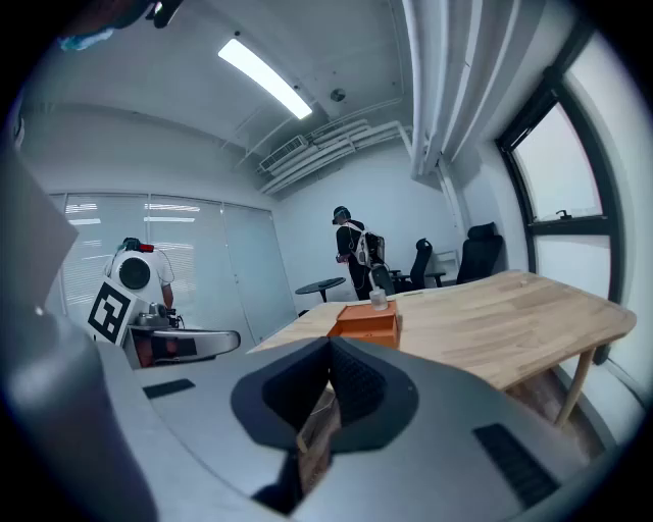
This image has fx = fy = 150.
The scene depth at the spot at pixel 249,290 is 7 ft.
The camera is separated from the spot at pixel 461,176 by 5 ft.
The actual distance between the spot at pixel 434,260 and the spot at pixel 242,239 is close to 10 ft.
The distance between the lens and the spot at pixel 434,260 is 7 ft.
Looking at the spot at pixel 291,121 and the spot at pixel 397,324, the one further back is the spot at pixel 291,121.
Measured from the camera, the spot at pixel 319,181 is 9 ft away.
